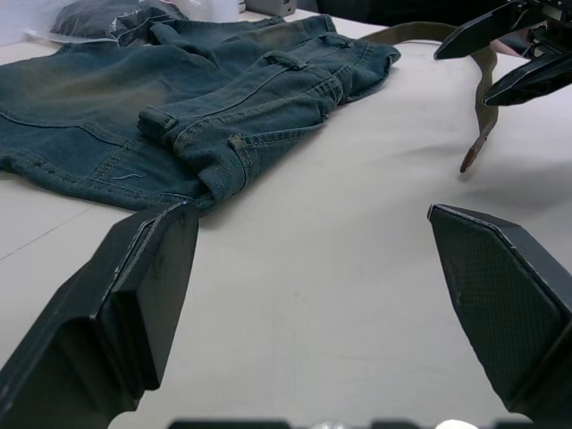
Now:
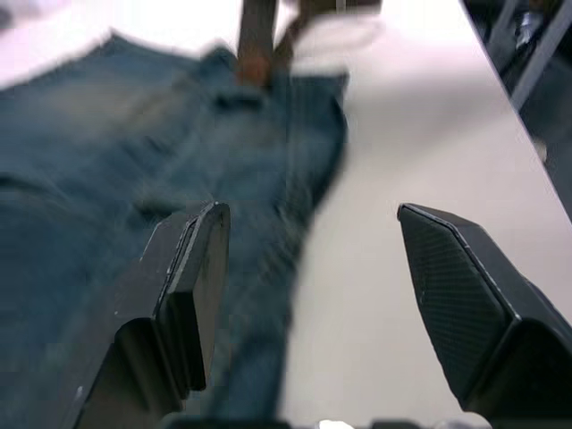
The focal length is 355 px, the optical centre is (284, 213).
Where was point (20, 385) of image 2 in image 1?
hidden
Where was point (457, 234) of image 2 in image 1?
on the gripper
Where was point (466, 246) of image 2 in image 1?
on the gripper
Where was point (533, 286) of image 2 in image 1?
on the gripper
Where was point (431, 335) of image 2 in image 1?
on the gripper
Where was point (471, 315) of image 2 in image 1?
on the gripper
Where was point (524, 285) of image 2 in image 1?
on the gripper
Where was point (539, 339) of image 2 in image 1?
on the gripper
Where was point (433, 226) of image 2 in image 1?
on the gripper
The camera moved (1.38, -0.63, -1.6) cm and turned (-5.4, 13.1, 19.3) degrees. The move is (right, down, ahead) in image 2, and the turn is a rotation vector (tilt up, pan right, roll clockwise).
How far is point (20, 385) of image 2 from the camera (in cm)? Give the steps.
Same point in image 1: hidden, so can't triangulate
Depth ~ 17.2 cm
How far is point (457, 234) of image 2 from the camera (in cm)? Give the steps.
Same point in image 1: it moves with the camera, so can't triangulate
Depth ~ 7.1 cm
